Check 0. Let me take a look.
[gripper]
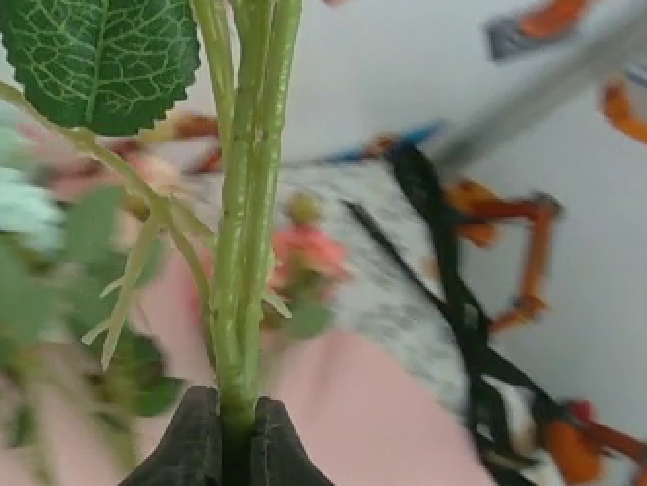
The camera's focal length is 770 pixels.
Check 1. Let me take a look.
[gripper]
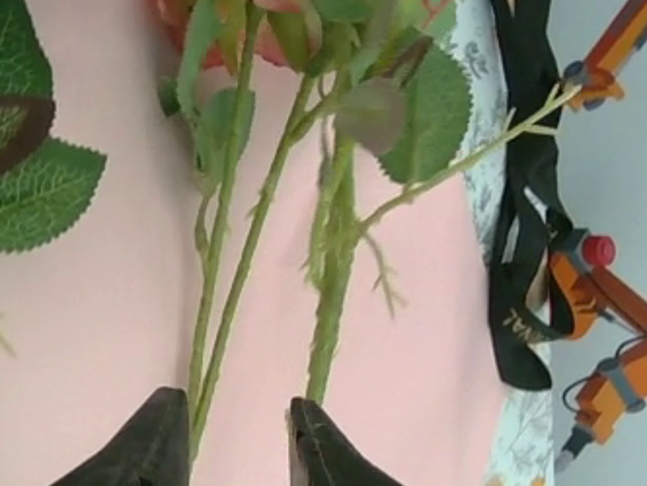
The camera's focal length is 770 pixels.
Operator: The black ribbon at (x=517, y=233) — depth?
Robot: 489 mm
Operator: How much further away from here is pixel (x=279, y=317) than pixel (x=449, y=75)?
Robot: 102 mm
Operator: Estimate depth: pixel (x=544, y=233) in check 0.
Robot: 861 mm
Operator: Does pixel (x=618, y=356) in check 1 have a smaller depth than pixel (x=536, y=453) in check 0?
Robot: Yep
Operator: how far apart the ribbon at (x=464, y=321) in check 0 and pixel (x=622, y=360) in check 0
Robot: 173 mm
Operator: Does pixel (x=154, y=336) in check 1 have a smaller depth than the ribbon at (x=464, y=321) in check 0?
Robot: Yep
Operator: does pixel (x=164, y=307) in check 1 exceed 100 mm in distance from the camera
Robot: Yep
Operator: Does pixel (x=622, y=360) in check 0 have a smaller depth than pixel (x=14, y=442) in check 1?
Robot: Nope
